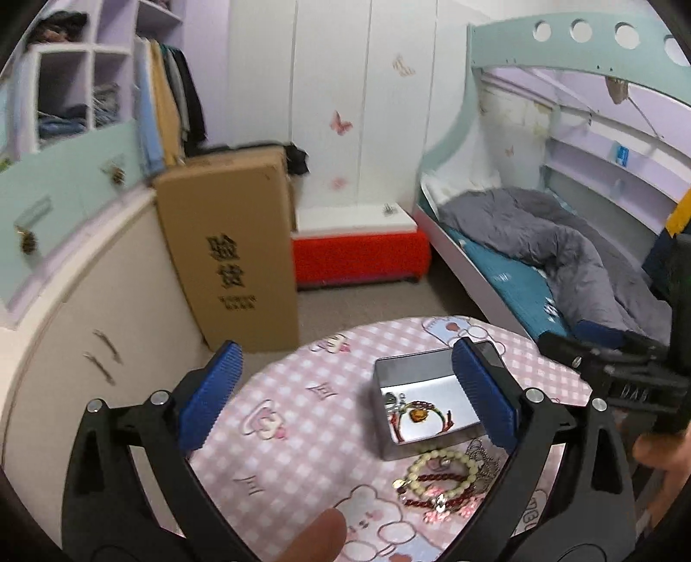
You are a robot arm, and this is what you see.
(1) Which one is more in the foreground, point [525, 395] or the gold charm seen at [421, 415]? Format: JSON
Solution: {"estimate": "point [525, 395]"}
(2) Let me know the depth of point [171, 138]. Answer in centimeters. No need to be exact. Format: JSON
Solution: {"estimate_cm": 77}
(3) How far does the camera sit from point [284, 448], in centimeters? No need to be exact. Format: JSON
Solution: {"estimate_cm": 23}
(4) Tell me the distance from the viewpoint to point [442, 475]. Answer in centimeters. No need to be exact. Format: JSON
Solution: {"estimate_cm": 20}
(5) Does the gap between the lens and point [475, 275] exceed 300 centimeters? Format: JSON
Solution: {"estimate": false}
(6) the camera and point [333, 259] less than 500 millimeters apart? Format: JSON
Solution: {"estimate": false}
